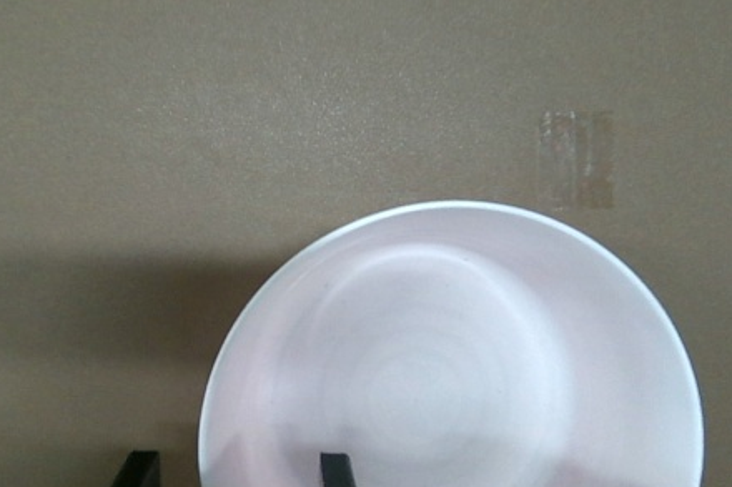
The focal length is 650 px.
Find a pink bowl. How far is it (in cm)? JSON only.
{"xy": [456, 404], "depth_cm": 19.4}
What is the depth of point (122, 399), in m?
0.195
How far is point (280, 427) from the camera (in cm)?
19.3
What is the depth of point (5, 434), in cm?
19.6
